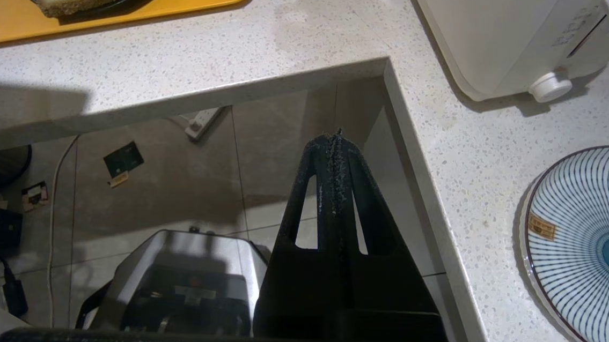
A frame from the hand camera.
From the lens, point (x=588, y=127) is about 344mm away.
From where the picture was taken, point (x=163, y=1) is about 410mm away.
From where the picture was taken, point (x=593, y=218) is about 305mm away.
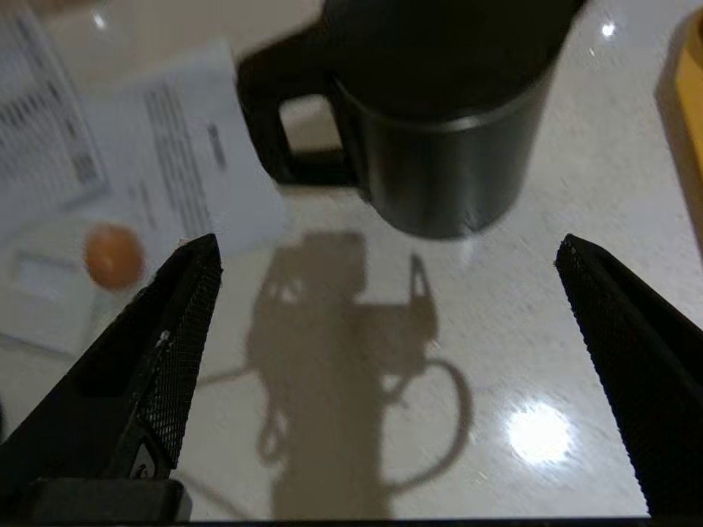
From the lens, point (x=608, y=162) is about 378mm away.
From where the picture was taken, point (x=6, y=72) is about 507mm away.
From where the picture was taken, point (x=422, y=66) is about 202mm away.
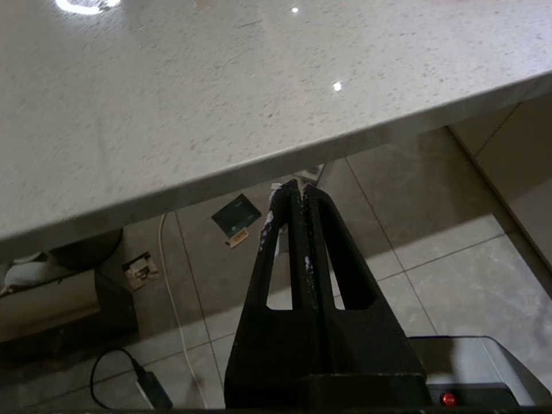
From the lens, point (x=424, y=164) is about 1329mm away.
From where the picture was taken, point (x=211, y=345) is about 1054mm away.
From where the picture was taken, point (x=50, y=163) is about 293mm away.
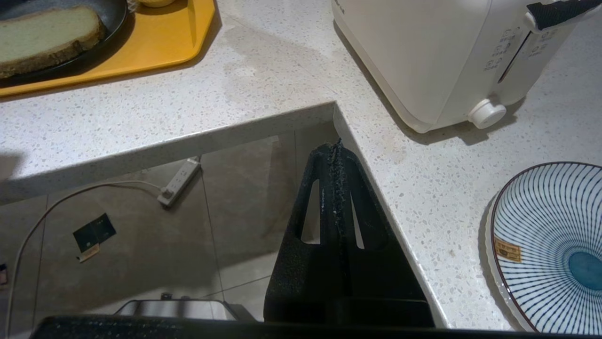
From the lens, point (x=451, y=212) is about 283mm away.
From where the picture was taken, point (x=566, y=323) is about 232mm away.
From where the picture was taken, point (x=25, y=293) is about 1047mm away.
